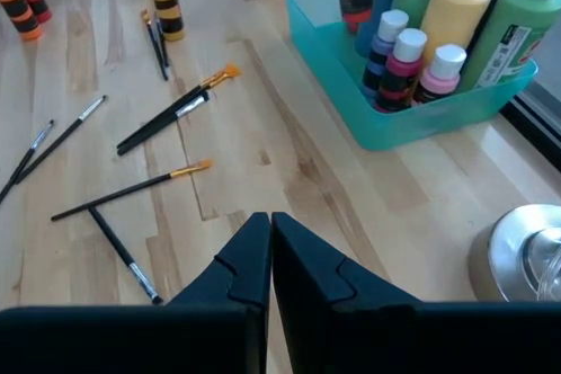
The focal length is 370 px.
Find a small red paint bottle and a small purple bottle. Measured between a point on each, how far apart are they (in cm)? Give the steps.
Small red paint bottle: pixel (403, 64), depth ≈ 36.0 cm
Small purple bottle: pixel (393, 19), depth ≈ 36.7 cm
Gap in the image plane ≈ 4.8 cm
Depth gap = 36.7 - 36.0 = 0.7 cm
Total distance = sqrt(gap in the image plane^2 + depth gap^2) = sqrt(4.8^2 + 0.7^2) = 4.9 cm
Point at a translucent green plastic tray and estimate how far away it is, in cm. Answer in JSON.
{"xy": [383, 131], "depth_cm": 36.2}
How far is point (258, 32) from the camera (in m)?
0.532
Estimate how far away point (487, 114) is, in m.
0.395
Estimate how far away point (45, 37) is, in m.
0.560
